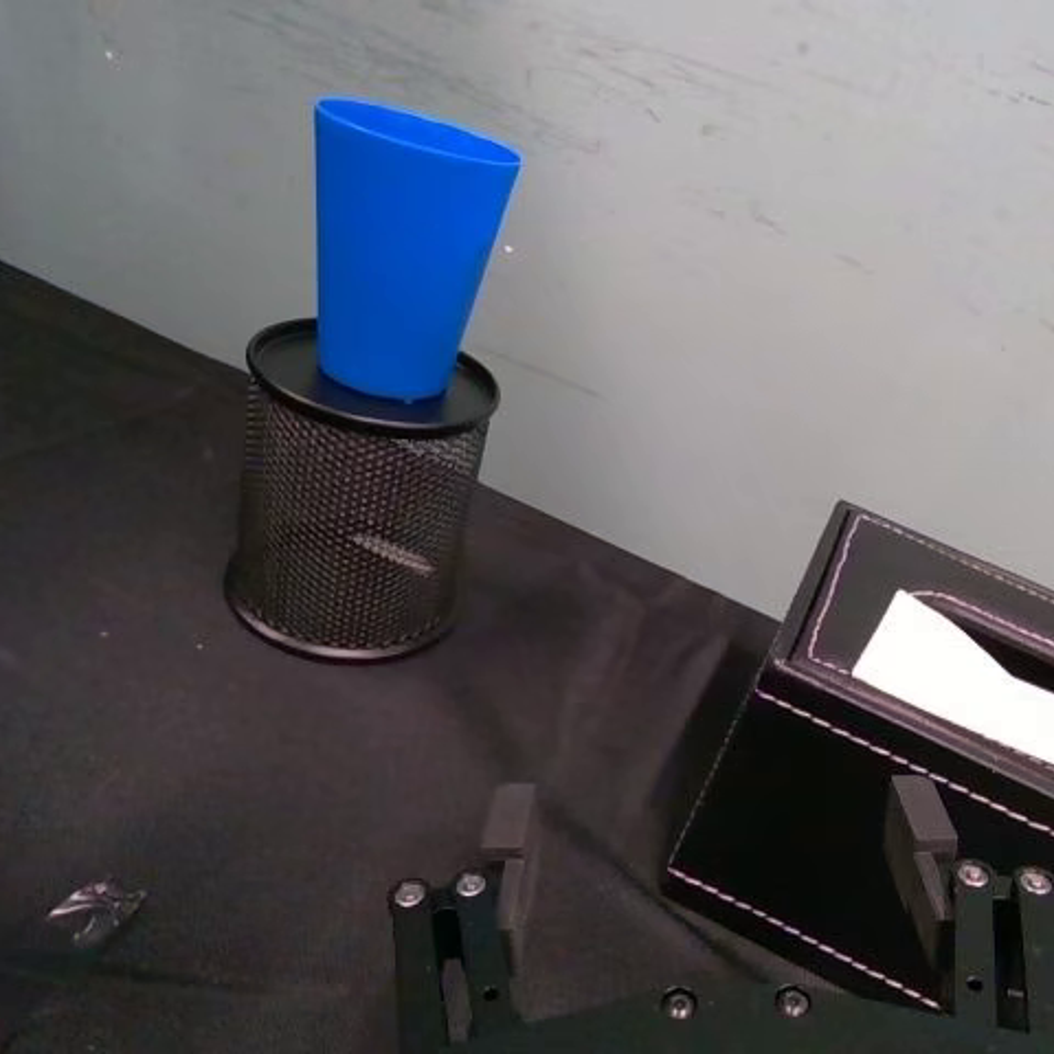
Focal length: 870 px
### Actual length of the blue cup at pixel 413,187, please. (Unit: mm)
Roughly 95 mm at its longest.

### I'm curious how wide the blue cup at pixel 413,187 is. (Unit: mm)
I'd put it at 51 mm.

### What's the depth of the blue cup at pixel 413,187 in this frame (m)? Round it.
0.25 m or so.

